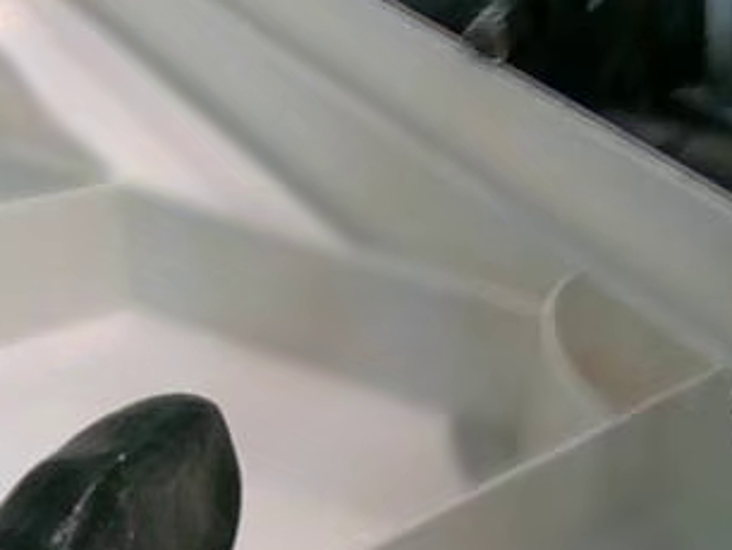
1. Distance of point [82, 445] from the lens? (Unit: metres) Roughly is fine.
0.08 metres
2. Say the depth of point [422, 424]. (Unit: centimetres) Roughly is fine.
19 centimetres
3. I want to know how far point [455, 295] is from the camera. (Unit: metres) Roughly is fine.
0.19 metres
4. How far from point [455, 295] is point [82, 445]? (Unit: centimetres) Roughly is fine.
12 centimetres
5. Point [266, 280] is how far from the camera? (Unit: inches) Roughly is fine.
8 inches
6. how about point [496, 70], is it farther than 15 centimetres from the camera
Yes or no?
yes
